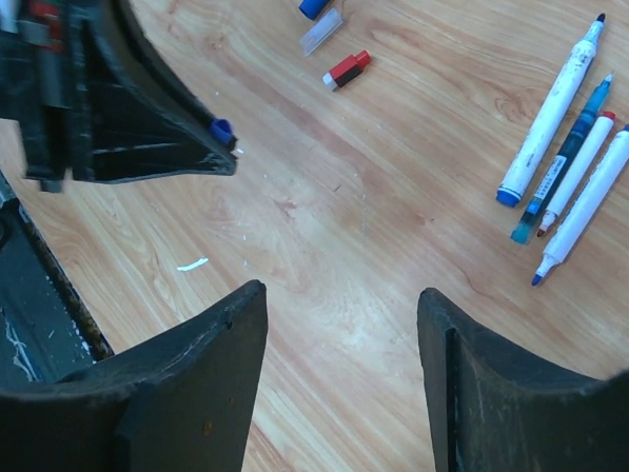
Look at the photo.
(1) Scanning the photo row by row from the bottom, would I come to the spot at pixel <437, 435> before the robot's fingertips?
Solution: Yes
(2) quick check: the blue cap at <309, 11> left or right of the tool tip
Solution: left
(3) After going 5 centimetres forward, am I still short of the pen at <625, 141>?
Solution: Yes
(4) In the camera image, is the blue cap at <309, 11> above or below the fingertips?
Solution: Above
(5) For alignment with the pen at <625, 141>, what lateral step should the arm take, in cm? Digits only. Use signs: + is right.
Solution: 16.3
